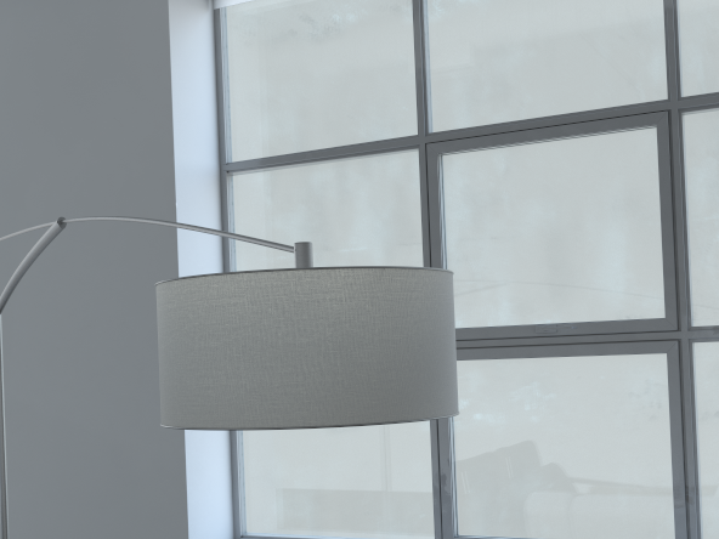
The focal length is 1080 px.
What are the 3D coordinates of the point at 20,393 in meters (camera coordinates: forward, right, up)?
(4.47, -1.44, -0.53)

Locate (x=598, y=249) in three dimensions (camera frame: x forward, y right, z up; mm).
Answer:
(18929, 4120, 334)

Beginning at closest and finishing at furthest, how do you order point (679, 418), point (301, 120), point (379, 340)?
point (379, 340) → point (679, 418) → point (301, 120)

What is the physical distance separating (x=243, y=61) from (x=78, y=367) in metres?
13.1

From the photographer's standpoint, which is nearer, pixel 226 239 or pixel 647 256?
pixel 226 239

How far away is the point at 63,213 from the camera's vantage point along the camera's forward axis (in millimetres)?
4414

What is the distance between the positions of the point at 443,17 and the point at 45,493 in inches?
604

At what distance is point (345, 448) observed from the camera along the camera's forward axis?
16287mm

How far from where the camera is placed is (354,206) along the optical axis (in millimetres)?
17268

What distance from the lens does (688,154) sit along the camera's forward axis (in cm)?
1924

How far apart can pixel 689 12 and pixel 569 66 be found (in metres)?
2.34

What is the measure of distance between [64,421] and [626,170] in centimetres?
1634

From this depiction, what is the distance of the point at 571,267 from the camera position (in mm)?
18408

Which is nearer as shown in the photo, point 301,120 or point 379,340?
point 379,340

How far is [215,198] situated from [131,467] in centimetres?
115

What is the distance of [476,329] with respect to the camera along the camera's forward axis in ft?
13.0

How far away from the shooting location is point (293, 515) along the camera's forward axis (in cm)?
1522

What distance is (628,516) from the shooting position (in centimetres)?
1822

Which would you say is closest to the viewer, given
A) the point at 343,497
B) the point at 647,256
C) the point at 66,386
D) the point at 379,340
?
the point at 379,340

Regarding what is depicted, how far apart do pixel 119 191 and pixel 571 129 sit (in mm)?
1766

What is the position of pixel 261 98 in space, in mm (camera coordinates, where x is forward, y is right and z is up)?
(16422, -1485, 2570)

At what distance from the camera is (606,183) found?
63.4ft
